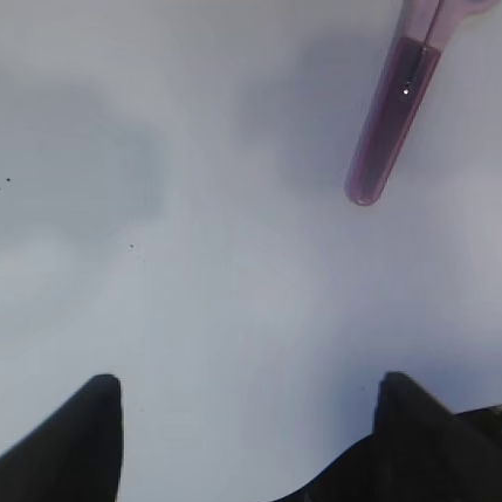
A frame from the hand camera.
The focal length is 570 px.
### How far forward is the pink scissors seen at [427, 26], measured from the fingertips along where the gripper points (centimetres)? Answer in JSON.
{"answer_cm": 15.5}

### Need to align with the pink scissors seen at [427, 26]: what's my horizontal and vertical correction (centimetres)? Answer in JSON. Use signs: + is left and down.
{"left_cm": -7.4, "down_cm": -7.8}

